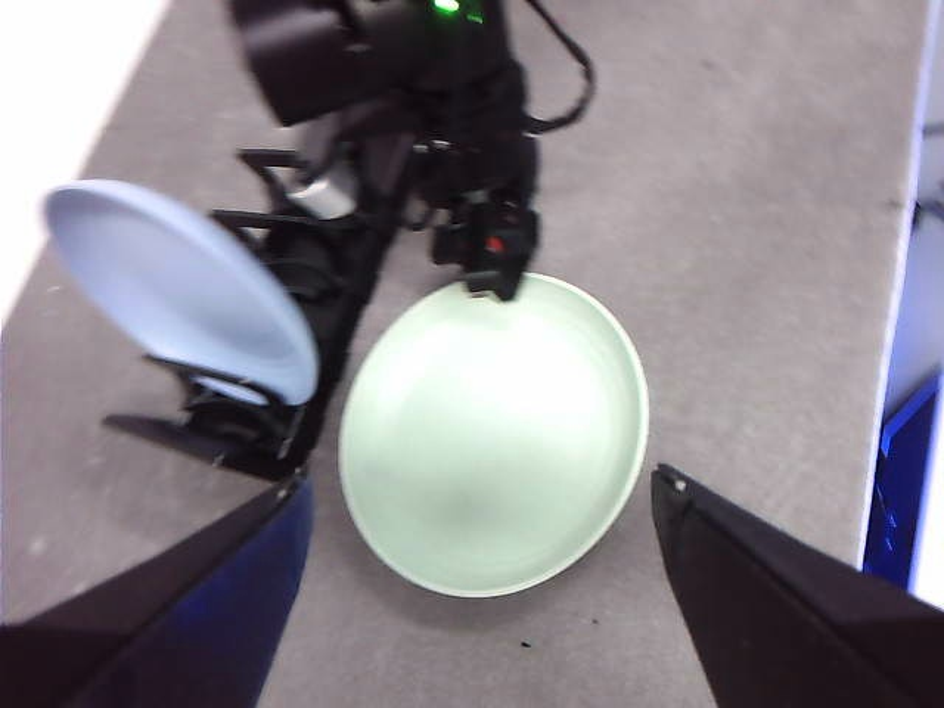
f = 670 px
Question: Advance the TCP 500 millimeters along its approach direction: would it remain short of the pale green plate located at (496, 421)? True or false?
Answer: False.

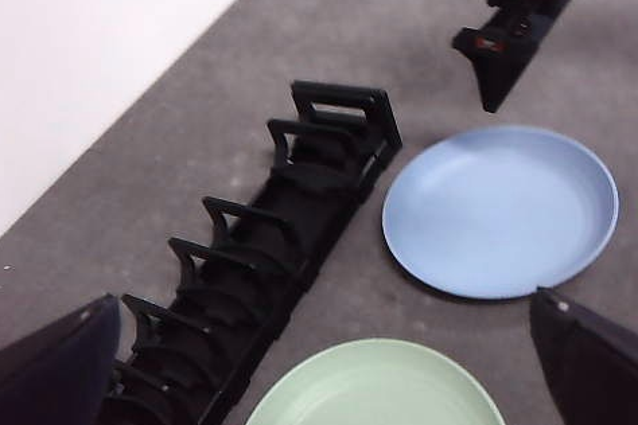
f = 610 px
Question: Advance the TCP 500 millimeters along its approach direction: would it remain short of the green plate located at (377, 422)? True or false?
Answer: False.

